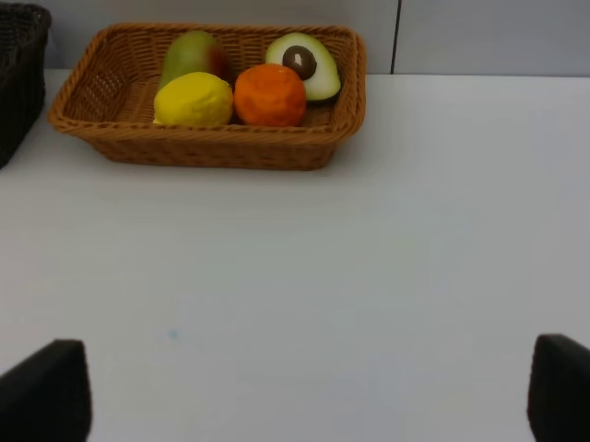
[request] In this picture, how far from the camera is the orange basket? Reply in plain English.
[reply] The camera is separated from the orange basket by 0.503 m.
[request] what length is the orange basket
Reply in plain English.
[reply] At full length, the orange basket measures close to 0.296 m.
